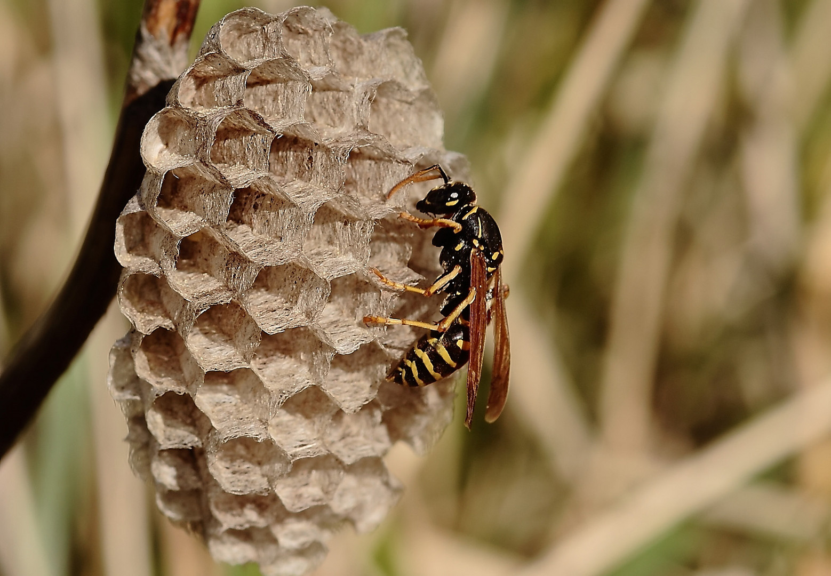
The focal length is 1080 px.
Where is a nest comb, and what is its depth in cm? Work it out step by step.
Location: (276, 286)
Opposite edges: (263, 573), (301, 7)
Apparent size = sqrt((301 - 263)^2 + (573 - 7)^2) = 567 px
Physical size: about 4.4 cm
Distance from the camera = focal length * physical size / apparent size = 1080 * 4.4 / 567 = 8.4 cm
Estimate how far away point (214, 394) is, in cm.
8.3
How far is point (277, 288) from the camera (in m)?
0.08
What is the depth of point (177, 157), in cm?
7.7
